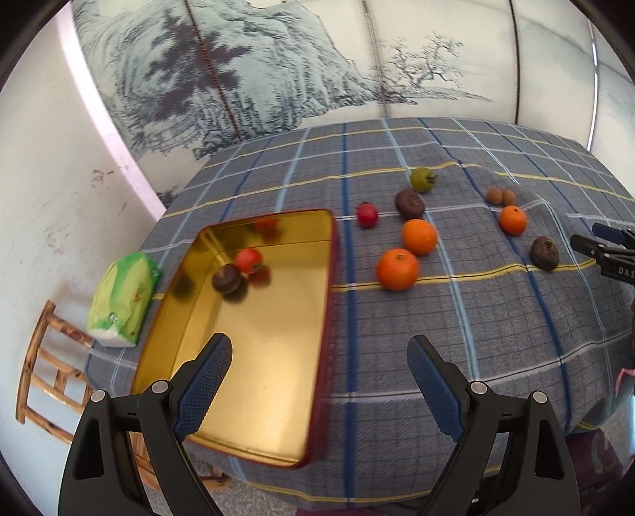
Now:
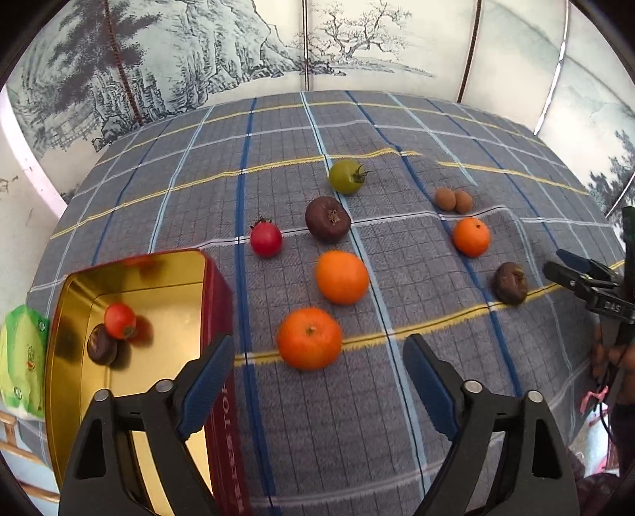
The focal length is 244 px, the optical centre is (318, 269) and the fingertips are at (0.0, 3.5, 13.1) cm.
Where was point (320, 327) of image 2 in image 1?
[406, 255]
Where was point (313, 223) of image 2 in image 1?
[399, 206]
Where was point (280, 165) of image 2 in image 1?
[373, 173]
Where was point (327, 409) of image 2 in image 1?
[406, 322]
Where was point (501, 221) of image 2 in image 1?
[539, 213]
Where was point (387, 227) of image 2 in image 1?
[451, 213]
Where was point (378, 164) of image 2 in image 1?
[445, 172]
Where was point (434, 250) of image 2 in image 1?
[484, 227]
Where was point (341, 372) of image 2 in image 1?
[418, 297]
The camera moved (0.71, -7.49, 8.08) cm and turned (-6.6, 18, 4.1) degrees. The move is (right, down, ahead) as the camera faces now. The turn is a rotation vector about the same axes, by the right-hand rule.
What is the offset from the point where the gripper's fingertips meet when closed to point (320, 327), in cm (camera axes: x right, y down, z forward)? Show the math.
In image 1: (406, 255)
Lens distortion: small
Without the rotation = (406, 255) rotated by (6.6, -18, -4.1) degrees = (324, 225)
Disparity in y = 225 − 327 = -102 px
Pixels from centre = 225 − 269 = -44 px
Depth = (focal length × move down − pixels from centre × move ahead) ÷ disparity = (244 × (-7.49) − (-44) × 8.08) ÷ (-102) = (-1827.56 − (-355.52)) ÷ (-102) = -1472.04 ÷ (-102) = 14.4 cm
Right of the camera = (x − centre x) × depth ÷ focal length = (320 − 318) × 14.4 ÷ 244 = 0.1 cm
Down from the camera = (y − centre y) × depth ÷ focal length = (327 − 269) × 14.4 ÷ 244 = 3.4 cm
Offset = (right, down, depth) − fingertips = (0.1, 3.4, 14.4) − (0.0, 3.5, 13.1) = (0.1, -0.1, 1.3) cm
Between the fingers? maybe
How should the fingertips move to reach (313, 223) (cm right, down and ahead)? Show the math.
In image 1: (399, 206)
Lens distortion: too large to triangulate
Estimated depth ≈ 19.5 cm
Right of the camera = (x − centre x) × depth ÷ focal length = (313 − 318) × 19.5 ÷ 244 = -0.4 cm
Down from the camera = (y − centre y) × depth ÷ focal length = (223 − 269) × 19.5 ÷ 244 = -3.7 cm
Offset = (right, down, depth) − fingertips = (-0.4, -3.7, 19.5) − (0.0, 3.5, 13.1) = (-0.4, -7.2, 6.4) cm
Between the fingers? no
